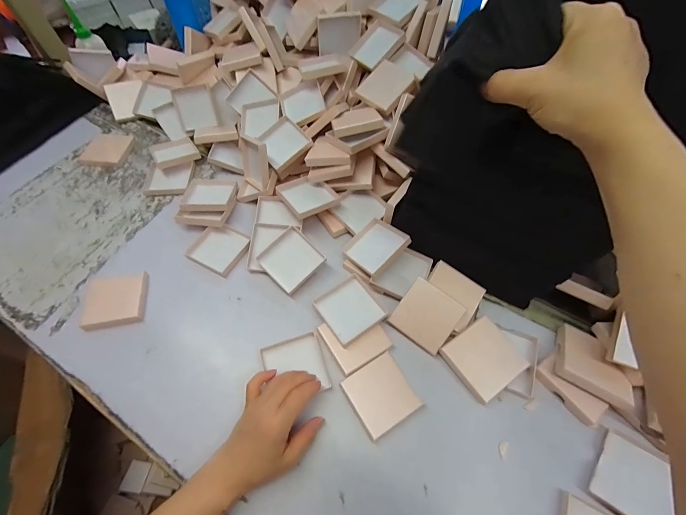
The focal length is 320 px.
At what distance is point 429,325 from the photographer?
42.1cm

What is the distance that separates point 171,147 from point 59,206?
211 mm

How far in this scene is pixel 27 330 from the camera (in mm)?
439

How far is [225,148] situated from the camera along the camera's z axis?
589mm

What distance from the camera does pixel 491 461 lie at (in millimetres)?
366

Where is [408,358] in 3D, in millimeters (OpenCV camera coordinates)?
(85, 129, 412)

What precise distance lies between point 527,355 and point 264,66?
64.8cm

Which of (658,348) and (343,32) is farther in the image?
(343,32)

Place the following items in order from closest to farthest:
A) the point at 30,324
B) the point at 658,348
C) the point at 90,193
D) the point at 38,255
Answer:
the point at 658,348 → the point at 30,324 → the point at 38,255 → the point at 90,193

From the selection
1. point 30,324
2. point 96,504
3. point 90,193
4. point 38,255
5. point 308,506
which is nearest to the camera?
point 308,506

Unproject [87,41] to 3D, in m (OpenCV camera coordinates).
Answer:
(-0.551, -0.465, 0.692)

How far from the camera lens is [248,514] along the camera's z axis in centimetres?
33.6

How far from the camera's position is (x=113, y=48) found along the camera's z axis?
765mm

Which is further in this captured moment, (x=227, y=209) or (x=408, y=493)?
(x=227, y=209)

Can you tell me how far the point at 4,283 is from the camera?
0.478 metres

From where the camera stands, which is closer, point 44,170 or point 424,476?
point 424,476

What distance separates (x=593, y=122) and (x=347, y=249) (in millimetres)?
335

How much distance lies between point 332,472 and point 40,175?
27.99 inches

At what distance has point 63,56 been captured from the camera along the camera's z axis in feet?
2.263

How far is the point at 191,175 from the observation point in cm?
58.8

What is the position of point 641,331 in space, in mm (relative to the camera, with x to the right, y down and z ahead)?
(161, 40, 172)

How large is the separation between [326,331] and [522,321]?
0.276 m

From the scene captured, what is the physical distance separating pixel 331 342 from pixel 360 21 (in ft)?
1.763
